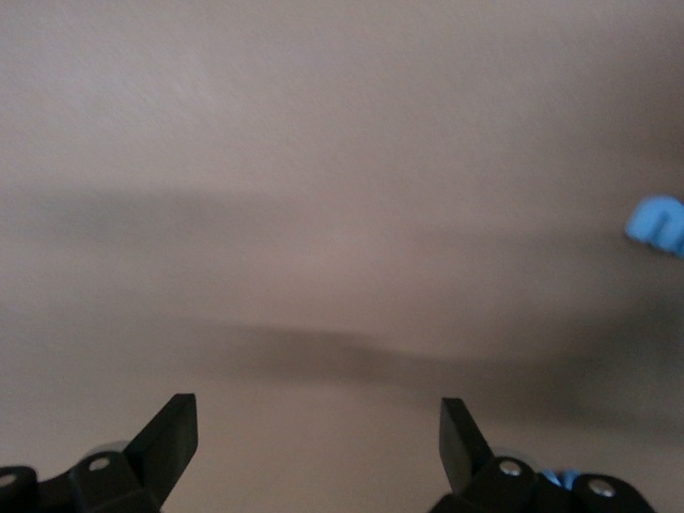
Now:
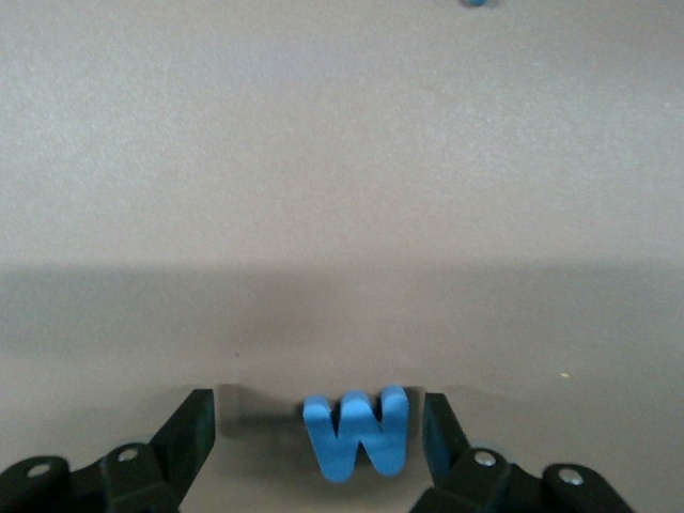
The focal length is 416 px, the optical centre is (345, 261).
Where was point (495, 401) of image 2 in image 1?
[637, 489]
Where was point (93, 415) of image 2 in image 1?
[386, 465]
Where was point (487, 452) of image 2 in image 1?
on the gripper
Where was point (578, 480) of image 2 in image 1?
on the gripper
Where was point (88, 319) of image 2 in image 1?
[394, 413]
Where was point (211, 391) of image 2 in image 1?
on the gripper
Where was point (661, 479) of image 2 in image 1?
out of view
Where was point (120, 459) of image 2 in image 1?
on the gripper
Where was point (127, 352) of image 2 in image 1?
[414, 433]
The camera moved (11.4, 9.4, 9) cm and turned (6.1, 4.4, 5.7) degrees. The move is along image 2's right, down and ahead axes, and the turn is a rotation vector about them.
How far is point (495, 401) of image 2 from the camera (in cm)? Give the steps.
Match in image 1: (637, 489)
Lens distortion: small
Without the rotation = (637, 489) rotated by (-6.1, -4.4, -5.7) degrees = (631, 506)
Disparity in x = 631 - 495 = 136 px
Pixels from centre = 631 - 345 = 286 px
Depth = (focal length × move right - pixels from centre × move ahead) / disparity = (416 × 11.4 - 286 × 9) / 136 = (4742.4 - 2574) / 136 = 2168.4 / 136 = 15.9 cm
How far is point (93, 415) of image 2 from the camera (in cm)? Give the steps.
Match in image 1: (386, 465)
Lens distortion: small
Without the rotation = (386, 465) rotated by (-6.1, -4.4, -5.7) degrees = (379, 518)
Disparity in x = 379 - 93 = 286 px
Pixels from centre = 379 - 345 = 34 px
Depth = (focal length × move right - pixels from centre × move ahead) / disparity = (416 × 11.4 - 34 × 9) / 286 = (4742.4 - 306) / 286 = 4436.4 / 286 = 15.5 cm
